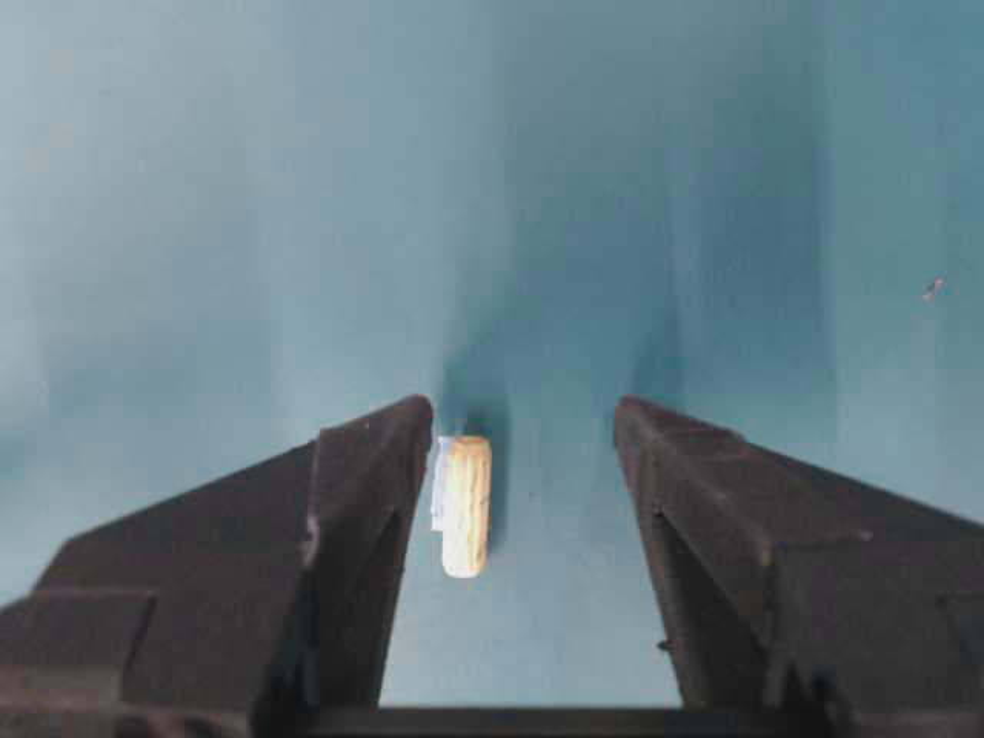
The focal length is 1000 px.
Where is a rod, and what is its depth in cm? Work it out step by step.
Location: (465, 505)
Edge pixels: (458, 575), (464, 435)
Size in pixels = √((464 - 458)² + (575 - 435)²) = 140 px
Physical size ≈ 2.3 cm
Distance = focal length · physical size / size in pixels = 1000 · 2.3 / 140 = 16.4 cm
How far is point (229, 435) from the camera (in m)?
0.172
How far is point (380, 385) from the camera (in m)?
0.168
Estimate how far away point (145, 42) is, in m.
0.161
